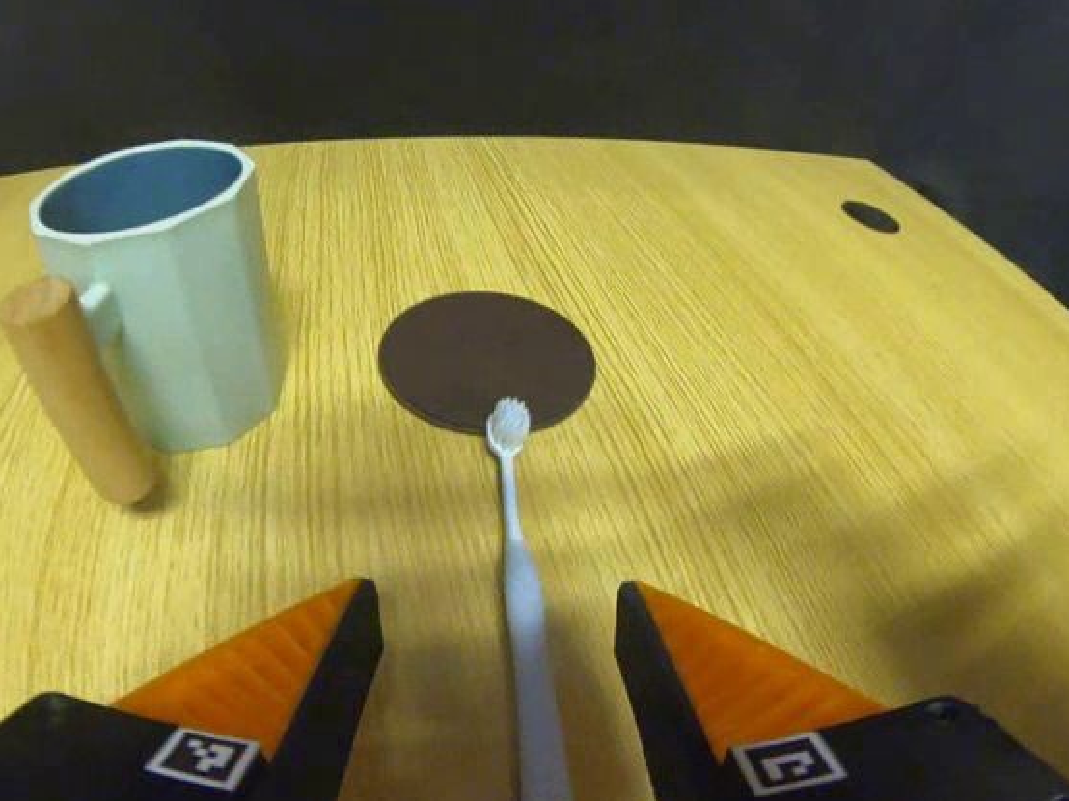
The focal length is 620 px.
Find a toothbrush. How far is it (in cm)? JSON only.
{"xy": [547, 778], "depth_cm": 12.2}
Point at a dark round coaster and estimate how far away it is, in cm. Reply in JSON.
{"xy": [479, 344], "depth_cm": 27.9}
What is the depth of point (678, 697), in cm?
9.1
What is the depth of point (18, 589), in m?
0.15
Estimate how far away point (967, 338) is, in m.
0.32
